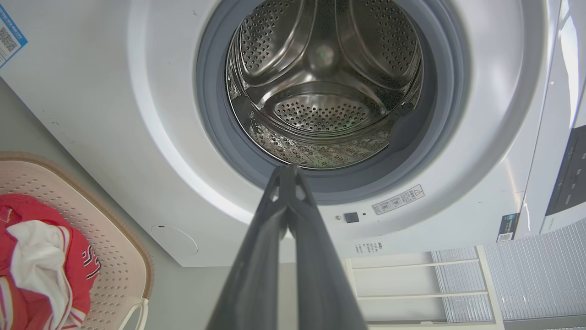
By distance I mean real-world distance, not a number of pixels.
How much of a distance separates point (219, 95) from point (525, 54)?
37.0 cm

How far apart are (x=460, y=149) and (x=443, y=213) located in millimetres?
108

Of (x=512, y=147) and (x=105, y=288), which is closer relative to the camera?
(x=512, y=147)

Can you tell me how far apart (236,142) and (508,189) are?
408 millimetres

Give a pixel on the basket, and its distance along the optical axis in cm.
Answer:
[124, 257], 37.8 cm

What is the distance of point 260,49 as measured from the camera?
2.075 ft

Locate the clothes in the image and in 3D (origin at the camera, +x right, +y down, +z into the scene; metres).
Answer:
[41,257], at (-0.325, 0.128, 0.275)

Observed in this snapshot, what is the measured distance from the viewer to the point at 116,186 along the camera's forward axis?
17.12 inches

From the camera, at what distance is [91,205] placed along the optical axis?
1.065ft

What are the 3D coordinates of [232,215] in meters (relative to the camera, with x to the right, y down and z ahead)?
(-0.110, 0.106, 0.422)

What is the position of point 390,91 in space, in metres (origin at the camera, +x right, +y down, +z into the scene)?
(0.280, -0.191, 0.633)

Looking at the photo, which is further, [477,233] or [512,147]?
[477,233]

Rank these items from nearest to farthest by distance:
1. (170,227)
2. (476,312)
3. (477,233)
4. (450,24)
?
(450,24) → (477,233) → (170,227) → (476,312)

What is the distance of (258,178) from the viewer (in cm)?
38.3

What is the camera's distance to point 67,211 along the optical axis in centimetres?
33.2

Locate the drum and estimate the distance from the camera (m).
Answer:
(320,82), 0.650 m

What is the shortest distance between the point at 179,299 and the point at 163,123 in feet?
1.613

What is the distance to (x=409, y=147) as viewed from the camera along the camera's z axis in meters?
0.332

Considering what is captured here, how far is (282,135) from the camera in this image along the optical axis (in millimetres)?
725

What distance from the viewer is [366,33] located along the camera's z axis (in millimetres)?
562
